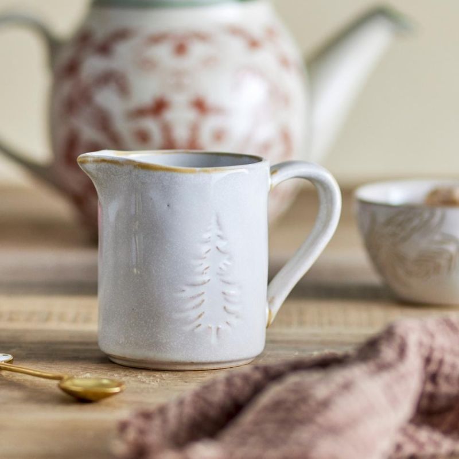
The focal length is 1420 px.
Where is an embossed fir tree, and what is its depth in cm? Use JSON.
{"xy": [212, 286], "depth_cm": 61.9}
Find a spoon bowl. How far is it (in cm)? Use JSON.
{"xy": [90, 388], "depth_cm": 58.6}
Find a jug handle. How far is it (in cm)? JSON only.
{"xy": [314, 236], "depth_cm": 65.1}
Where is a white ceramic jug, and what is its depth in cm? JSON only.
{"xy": [195, 253], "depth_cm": 61.6}
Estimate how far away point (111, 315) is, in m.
0.630
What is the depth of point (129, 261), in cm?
62.2
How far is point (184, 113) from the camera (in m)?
0.874
